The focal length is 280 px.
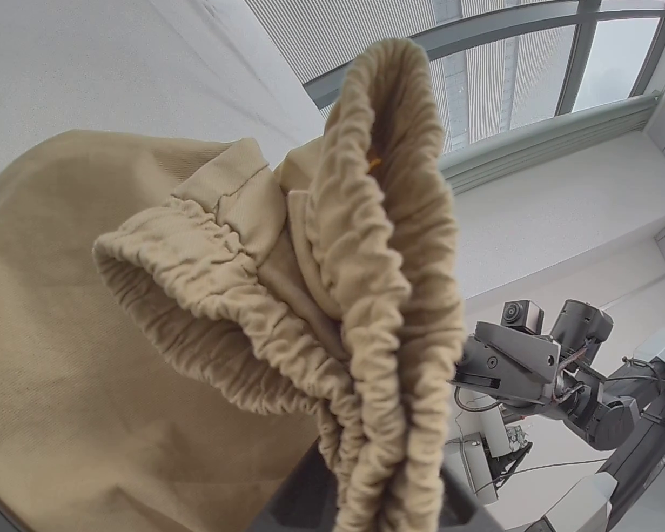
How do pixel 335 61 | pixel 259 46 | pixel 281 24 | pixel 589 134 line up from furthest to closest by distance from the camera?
pixel 589 134 > pixel 335 61 > pixel 281 24 > pixel 259 46

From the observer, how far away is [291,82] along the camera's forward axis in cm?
85.1

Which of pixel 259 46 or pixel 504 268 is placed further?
pixel 504 268

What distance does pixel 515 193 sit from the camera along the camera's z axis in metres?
1.723

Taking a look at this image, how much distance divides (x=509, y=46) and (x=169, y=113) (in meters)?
1.599

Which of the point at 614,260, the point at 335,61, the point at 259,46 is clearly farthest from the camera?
the point at 614,260

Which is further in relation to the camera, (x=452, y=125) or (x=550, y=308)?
(x=550, y=308)

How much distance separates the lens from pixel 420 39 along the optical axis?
104.2cm

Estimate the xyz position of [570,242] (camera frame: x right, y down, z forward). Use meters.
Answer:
(1.626, -0.174, 1.519)

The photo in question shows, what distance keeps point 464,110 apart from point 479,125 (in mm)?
195

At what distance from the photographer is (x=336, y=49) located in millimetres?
1082

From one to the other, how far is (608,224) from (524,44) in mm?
1371

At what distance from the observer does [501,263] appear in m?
1.689

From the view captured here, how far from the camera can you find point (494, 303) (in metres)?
2.013

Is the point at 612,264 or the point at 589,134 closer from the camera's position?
the point at 589,134

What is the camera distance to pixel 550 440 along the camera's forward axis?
1722 mm

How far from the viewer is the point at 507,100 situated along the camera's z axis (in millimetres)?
1340

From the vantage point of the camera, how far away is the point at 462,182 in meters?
1.769

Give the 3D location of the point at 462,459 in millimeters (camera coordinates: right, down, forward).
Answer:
(979, 1519, 1760)

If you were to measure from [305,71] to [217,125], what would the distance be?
1.060m

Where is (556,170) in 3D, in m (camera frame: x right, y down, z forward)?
(1.638, -0.727, 1.628)

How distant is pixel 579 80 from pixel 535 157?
25.28 inches

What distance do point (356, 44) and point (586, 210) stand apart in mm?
1857
